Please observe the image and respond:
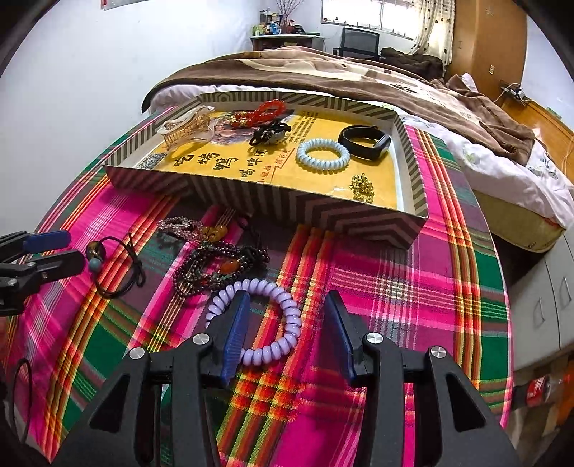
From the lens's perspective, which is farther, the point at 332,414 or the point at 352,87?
the point at 352,87

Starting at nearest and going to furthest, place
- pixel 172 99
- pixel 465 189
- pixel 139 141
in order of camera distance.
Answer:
pixel 465 189, pixel 139 141, pixel 172 99

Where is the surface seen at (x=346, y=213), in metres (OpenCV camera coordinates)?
(0.039, -0.018, 0.140)

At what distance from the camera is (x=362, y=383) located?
65 mm

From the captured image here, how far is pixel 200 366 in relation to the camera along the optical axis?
64 mm

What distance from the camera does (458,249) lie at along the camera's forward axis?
0.149 meters

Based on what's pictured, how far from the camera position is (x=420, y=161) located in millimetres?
230

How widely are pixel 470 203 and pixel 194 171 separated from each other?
31.0cm

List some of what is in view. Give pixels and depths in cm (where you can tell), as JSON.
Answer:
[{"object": "pale blue coil tie", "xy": [323, 155]}, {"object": "purple coil hair tie", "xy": [287, 312]}, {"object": "striped box tray", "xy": [305, 208], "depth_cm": 14.8}, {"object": "plaid cloth", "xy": [413, 287], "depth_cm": 13.1}, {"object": "black band", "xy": [366, 142]}]

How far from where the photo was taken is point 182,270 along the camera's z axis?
0.138 metres

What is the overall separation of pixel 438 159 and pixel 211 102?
37.8cm

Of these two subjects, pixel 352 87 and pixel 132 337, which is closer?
pixel 132 337

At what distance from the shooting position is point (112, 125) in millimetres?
903

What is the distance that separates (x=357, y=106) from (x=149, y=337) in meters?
0.356

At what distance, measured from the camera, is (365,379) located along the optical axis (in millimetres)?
64

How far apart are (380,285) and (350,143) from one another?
15.3cm

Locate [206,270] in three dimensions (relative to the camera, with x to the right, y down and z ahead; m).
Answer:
(-0.053, 0.020, 0.141)

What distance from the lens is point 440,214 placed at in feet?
0.568
